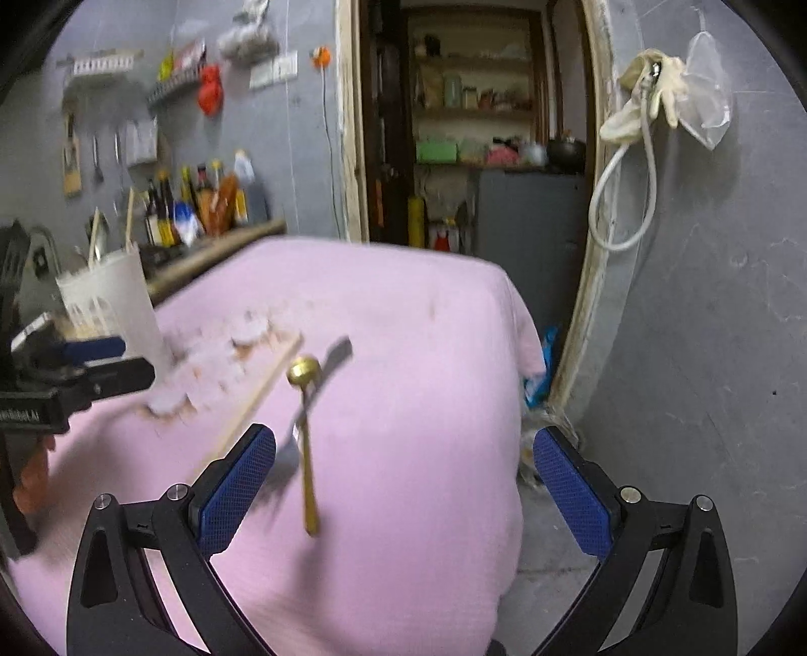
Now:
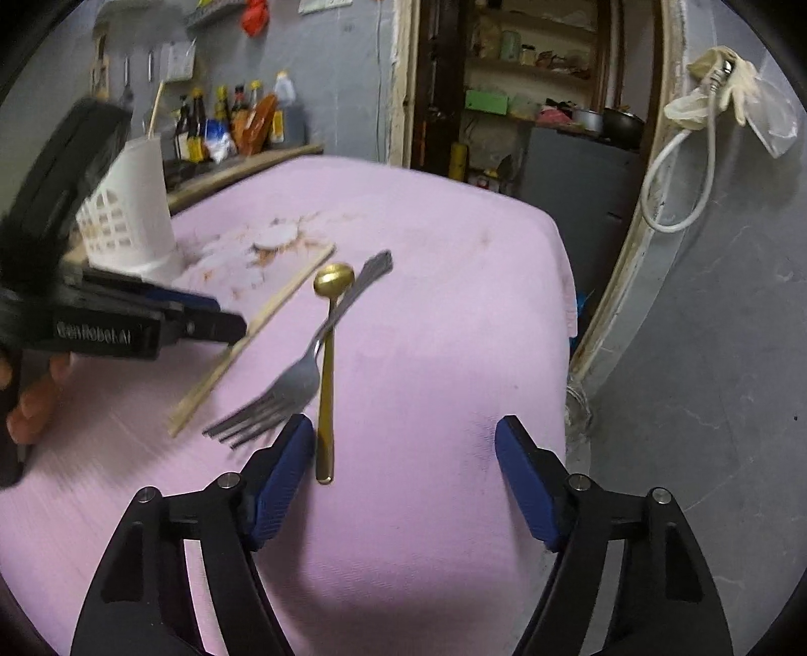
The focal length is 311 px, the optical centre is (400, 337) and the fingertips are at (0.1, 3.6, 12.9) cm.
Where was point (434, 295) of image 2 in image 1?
[389, 374]
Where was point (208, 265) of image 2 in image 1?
[195, 361]
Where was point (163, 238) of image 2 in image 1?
[151, 337]
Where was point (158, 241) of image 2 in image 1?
[147, 339]
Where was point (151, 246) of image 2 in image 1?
[142, 344]
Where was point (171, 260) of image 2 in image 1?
[161, 355]
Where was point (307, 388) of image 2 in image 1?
[293, 467]
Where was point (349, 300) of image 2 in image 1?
[318, 388]
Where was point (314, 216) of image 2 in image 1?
[282, 306]
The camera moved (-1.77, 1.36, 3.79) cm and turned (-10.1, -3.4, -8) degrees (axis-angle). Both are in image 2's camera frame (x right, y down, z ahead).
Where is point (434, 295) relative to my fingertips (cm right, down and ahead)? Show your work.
Match in image 1: (389, 374)
Lens distortion: small
Corrected for the turn = (389, 374) rotated by (10.1, 3.4, 8) degrees = (406, 319)
Disparity in x = 406 - 434 = -28 px
Pixels from centre = 406 - 400 = 6 px
Depth = (focal length × move right - pixels from centre × move ahead) / disparity = (311 × (-1.77) - 6 × 3.79) / (-28) = (-550.47 - 22.74) / (-28) = -573.21 / (-28) = 20.5 cm
Right of the camera = (x - centre x) × depth / focal length = (434 - 400) × 20.5 / 311 = 2.2 cm
Down from the camera = (y - centre y) × depth / focal length = (295 - 337) × 20.5 / 311 = -2.8 cm
From the fingertips = (right, down, depth) - fingertips = (2.2, -2.8, 20.5) - (0.1, 3.6, 12.9) = (2.1, -6.4, 7.6) cm
Between the fingers? no
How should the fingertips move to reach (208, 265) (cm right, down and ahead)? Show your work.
Match in image 1: (195, 361)
Lens distortion: too large to triangulate
Depth ≈ 22.8 cm
Right of the camera ≈ -16.7 cm
Down from the camera ≈ -6.3 cm
From the fingertips = (right, down, depth) - fingertips = (-16.7, -6.3, 22.8) - (0.1, 3.6, 12.9) = (-16.8, -9.9, 9.9) cm
Between the fingers? no
